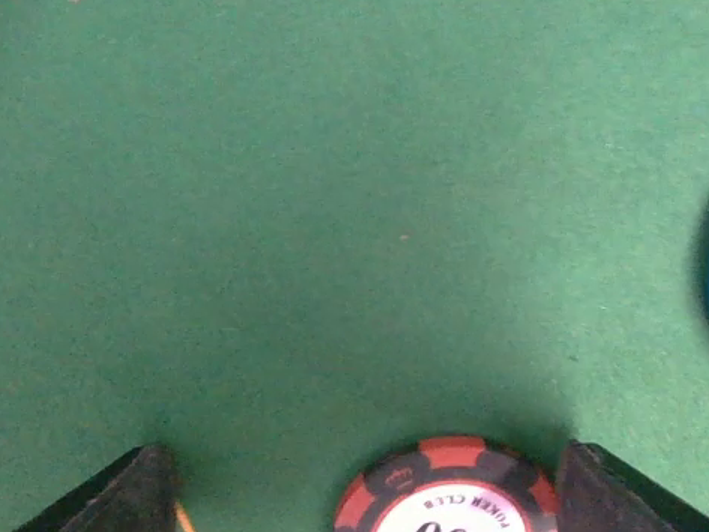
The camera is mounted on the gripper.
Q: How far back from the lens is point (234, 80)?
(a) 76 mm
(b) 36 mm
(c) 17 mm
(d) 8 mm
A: (a)
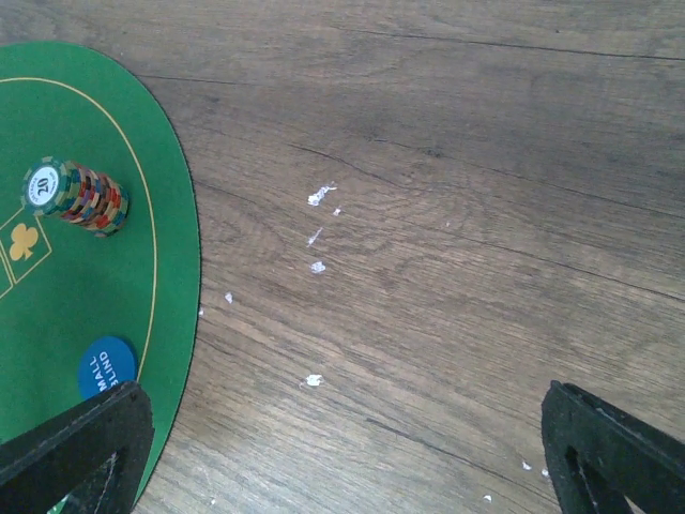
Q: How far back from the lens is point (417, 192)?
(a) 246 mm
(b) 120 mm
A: (a)
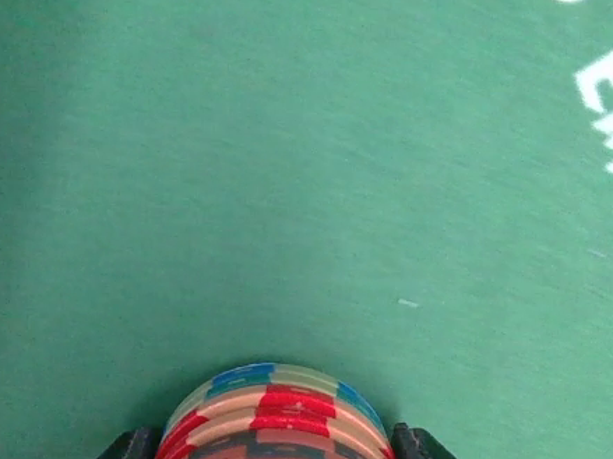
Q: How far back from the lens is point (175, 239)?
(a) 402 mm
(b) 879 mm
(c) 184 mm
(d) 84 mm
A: (d)
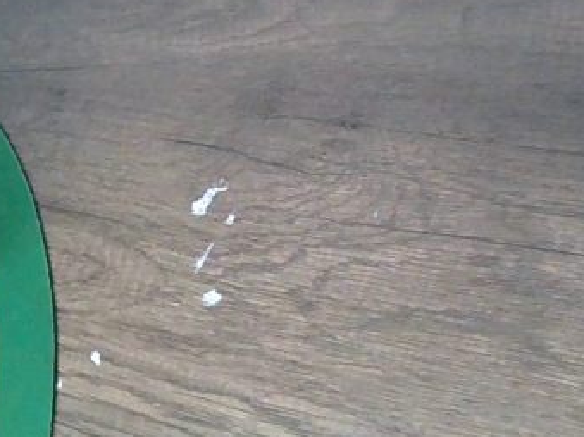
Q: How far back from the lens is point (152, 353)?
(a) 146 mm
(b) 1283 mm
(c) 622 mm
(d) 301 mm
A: (d)
